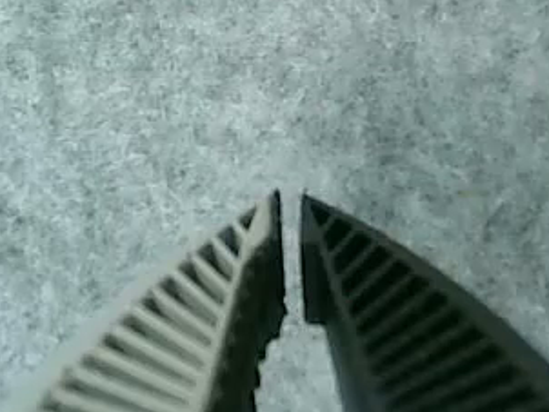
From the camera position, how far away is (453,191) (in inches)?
6.55

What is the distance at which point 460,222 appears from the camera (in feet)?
0.544

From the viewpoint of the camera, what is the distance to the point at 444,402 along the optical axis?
0.090 metres

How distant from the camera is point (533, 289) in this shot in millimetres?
161

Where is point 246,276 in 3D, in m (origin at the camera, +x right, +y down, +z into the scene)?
(-0.004, 0.009, 0.112)

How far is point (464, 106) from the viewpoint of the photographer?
16.6 centimetres

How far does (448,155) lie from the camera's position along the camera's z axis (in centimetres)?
16.7

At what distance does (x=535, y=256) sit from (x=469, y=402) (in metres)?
0.079

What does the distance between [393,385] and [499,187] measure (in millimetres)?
80

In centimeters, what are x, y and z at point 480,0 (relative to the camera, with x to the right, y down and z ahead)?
(4.3, -4.3, 16.6)

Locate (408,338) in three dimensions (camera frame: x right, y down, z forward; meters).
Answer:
(0.016, 0.016, 0.100)

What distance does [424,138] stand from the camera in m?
0.169

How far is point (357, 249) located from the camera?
12.0 cm

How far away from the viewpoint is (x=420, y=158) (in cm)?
16.9
